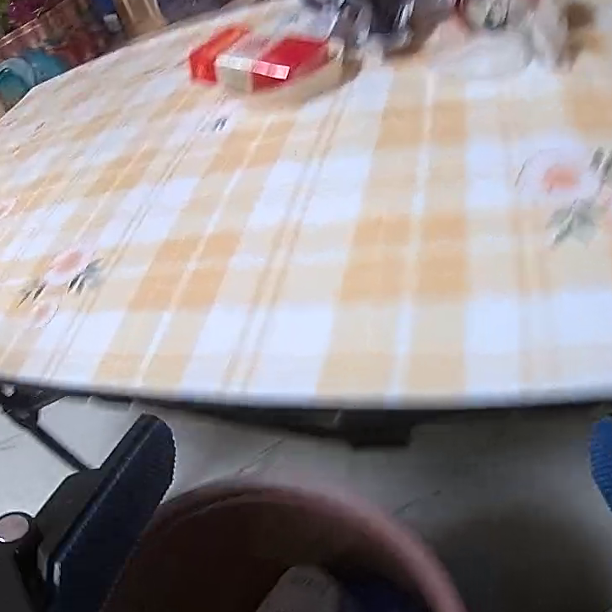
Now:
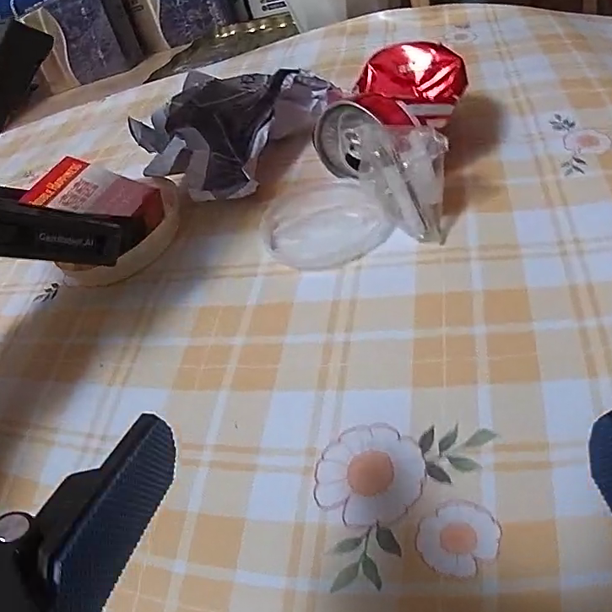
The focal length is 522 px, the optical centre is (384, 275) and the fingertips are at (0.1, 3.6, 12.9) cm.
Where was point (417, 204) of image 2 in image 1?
[550, 42]
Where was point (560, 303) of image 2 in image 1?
out of view
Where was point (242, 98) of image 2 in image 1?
out of view
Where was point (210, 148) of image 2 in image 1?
[371, 10]
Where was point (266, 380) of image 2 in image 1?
[458, 138]
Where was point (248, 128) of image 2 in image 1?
[393, 6]
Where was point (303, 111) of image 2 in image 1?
out of view
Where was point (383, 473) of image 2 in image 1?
[573, 173]
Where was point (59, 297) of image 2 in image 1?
[231, 124]
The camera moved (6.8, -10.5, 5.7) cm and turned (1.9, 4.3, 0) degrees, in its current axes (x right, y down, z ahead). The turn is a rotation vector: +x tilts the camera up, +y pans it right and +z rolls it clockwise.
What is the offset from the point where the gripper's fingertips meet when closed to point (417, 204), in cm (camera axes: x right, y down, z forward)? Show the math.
Same point in image 1: (550, 42)
Lens distortion: too large to triangulate
Estimated depth ≈ 25.1 cm
Right of the camera = (x − centre x) × depth / focal length = (417 − 384) × 25.1 / 522 = 1.6 cm
Down from the camera = (y − centre y) × depth / focal length = (204 − 275) × 25.1 / 522 = -3.4 cm
From the fingertips = (right, down, depth) − fingertips = (1.6, -3.4, 25.1) − (0.1, 3.6, 12.9) = (1.5, -7.0, 12.2) cm
Between the fingers? no
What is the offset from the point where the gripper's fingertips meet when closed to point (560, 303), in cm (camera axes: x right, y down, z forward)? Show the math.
Same point in image 1: out of view, so can't triangulate
Estimated depth ≈ 21.2 cm
Right of the camera ≈ 7.5 cm
Down from the camera ≈ 1.2 cm
From the fingertips = (right, down, depth) − fingertips = (7.5, 1.2, 21.2) − (0.1, 3.6, 12.9) = (7.4, -2.4, 8.3) cm
Between the fingers? no
